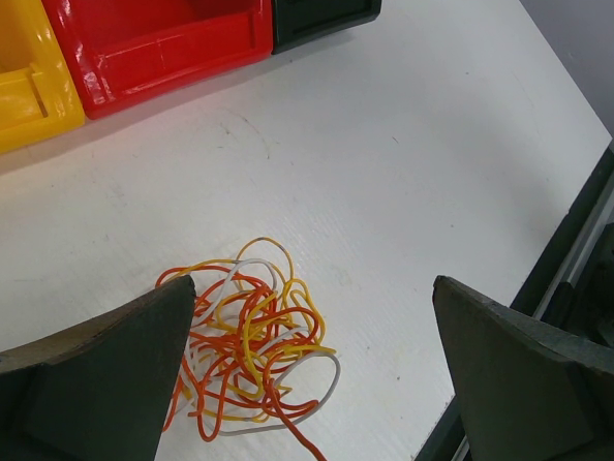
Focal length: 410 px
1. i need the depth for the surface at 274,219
Around 0.250 meters
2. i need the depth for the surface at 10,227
Around 0.184 meters
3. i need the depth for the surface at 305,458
Around 0.212 meters
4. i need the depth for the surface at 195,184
Around 0.233 meters
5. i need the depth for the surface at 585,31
Around 0.549 meters
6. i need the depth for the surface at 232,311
Around 0.219 meters
